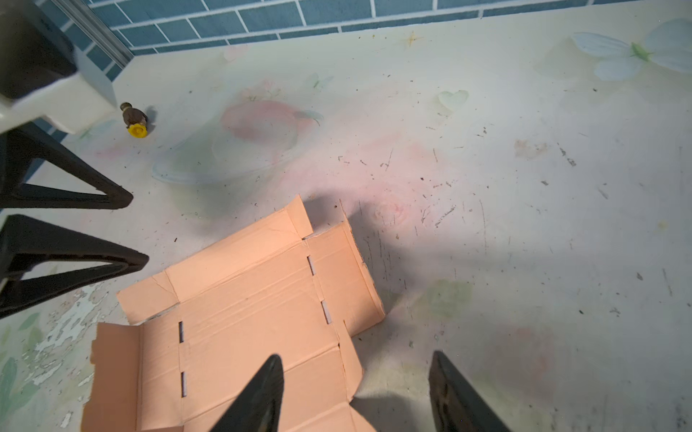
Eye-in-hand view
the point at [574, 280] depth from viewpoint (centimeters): 18.7
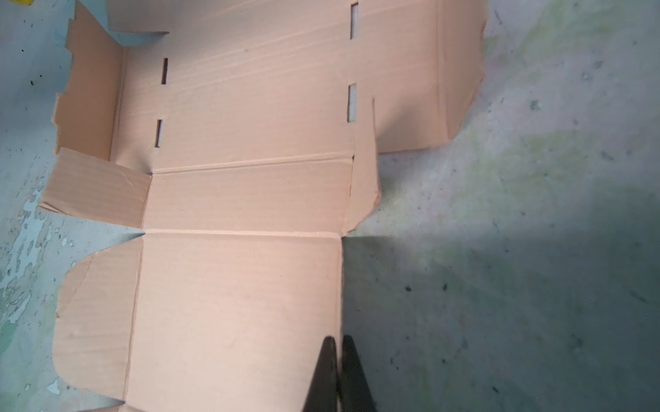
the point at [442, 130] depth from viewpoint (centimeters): 11.0
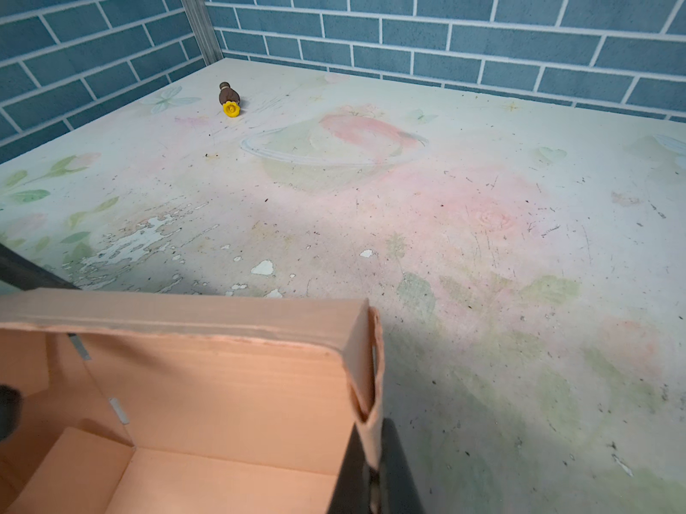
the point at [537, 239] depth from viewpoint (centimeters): 27.4
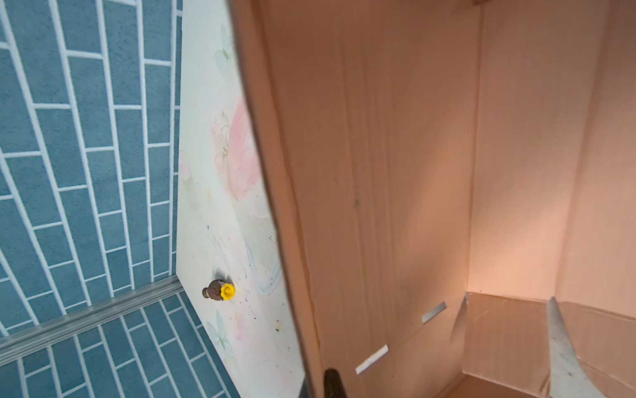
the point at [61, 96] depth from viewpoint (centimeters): 36.7
